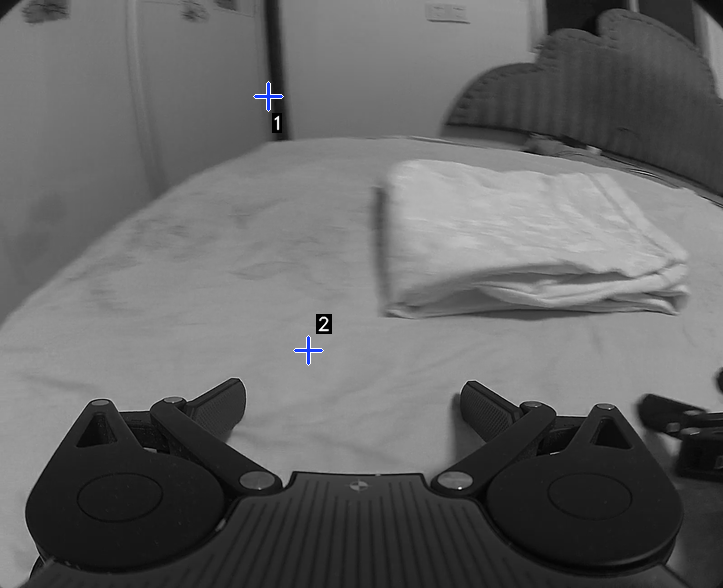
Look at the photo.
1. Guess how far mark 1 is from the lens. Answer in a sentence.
The estimated depth of mark 1 from the camera is 1.317 m.
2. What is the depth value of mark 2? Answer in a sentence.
The estimated depth of mark 2 from the camera is 0.180 m.
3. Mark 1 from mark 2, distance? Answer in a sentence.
Taking depth into account, mark 1 and mark 2 are 1.556 m apart.
